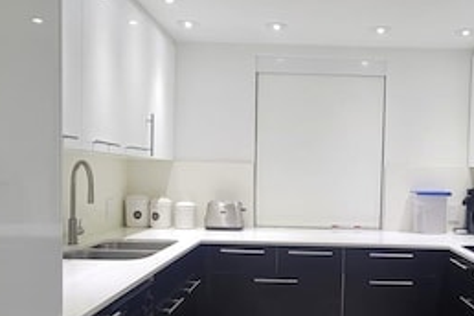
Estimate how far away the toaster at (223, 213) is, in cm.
352.9
